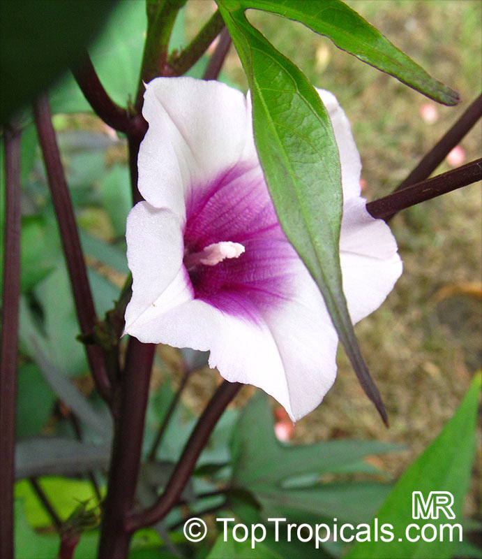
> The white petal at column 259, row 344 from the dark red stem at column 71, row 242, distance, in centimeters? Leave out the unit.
5.0
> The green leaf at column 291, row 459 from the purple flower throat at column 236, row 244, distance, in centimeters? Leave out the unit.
10.2
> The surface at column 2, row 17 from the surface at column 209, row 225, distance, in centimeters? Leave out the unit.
8.7
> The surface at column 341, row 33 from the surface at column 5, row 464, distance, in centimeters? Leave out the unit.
11.0
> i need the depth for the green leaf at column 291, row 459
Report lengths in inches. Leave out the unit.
9.9
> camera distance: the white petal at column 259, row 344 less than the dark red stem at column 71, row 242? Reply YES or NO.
YES.
